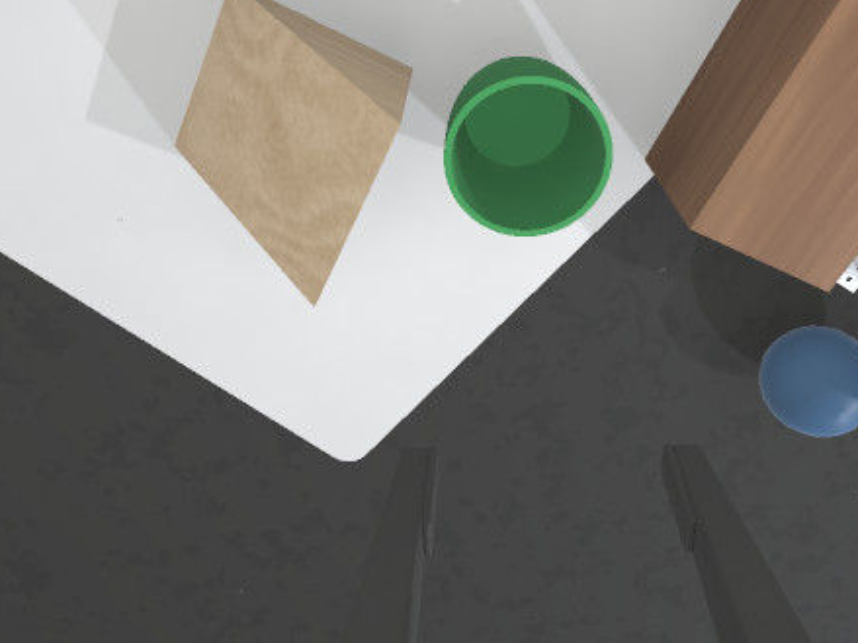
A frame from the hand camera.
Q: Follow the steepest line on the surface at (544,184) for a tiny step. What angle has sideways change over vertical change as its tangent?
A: 7 degrees.
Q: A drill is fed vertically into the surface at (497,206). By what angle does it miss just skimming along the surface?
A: 2 degrees.
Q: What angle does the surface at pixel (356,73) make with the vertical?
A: 1 degree.
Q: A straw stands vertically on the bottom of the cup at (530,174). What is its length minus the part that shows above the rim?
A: 4 cm.
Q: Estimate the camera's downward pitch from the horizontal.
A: 58 degrees.
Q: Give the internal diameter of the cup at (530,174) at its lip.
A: 4 cm.
